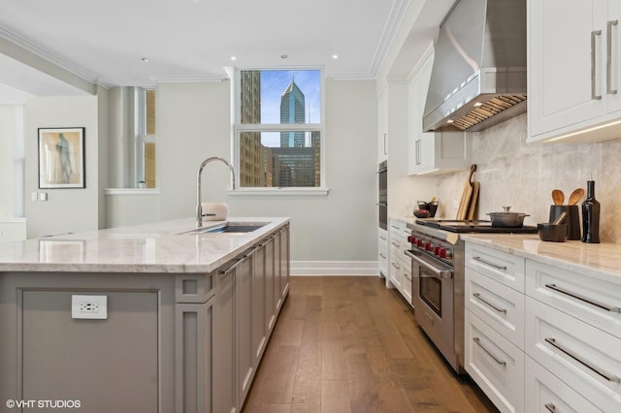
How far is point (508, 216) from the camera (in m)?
2.21
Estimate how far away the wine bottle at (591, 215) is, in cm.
175.0
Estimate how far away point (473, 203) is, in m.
3.27
